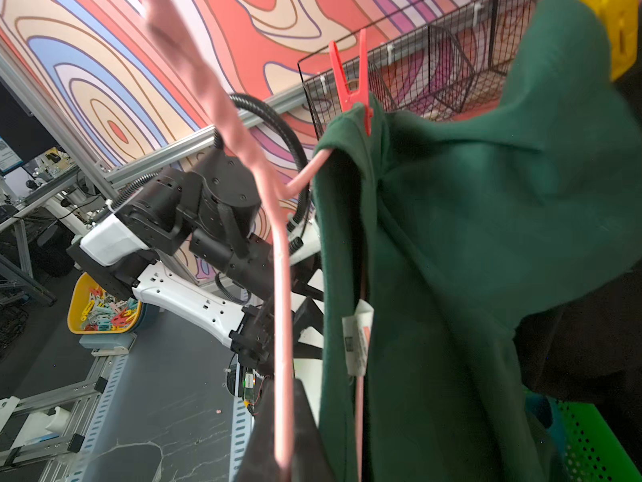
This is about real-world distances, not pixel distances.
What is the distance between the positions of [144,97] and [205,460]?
65.4 centimetres

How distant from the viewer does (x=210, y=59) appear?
489mm

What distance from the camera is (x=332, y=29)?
50.6 centimetres

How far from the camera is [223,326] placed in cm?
44.4

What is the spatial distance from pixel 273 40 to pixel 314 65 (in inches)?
3.40

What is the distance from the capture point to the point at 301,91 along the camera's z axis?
53.7cm

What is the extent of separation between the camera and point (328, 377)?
0.263 feet

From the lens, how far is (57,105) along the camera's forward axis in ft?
1.53

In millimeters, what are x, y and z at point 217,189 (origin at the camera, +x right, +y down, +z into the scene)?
(-93, -42, 229)

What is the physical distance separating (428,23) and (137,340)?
97.0 cm

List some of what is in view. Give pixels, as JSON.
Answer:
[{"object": "pink hanger", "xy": [282, 292]}, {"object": "red clothespin", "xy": [364, 82]}]

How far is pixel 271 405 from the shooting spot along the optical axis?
0.07m

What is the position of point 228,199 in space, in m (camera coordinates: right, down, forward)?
(-0.083, -0.034, 0.230)

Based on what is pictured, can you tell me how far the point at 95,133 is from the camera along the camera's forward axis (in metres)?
0.51

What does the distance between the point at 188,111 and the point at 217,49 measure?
0.412 feet

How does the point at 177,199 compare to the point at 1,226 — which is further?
the point at 1,226

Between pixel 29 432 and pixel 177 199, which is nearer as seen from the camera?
pixel 177 199

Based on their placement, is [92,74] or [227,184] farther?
[92,74]
